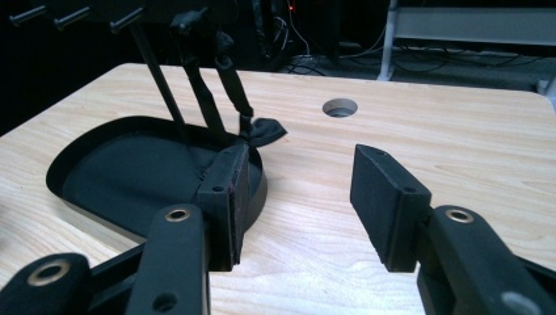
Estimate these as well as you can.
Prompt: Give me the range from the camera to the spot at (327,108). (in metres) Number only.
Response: 0.424

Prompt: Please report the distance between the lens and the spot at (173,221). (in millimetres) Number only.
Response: 67

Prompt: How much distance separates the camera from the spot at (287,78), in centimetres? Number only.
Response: 49.7

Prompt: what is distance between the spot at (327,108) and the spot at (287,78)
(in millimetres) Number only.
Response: 112

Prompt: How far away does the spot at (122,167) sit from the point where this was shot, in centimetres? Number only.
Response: 37.9

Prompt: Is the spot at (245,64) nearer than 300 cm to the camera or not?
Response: yes

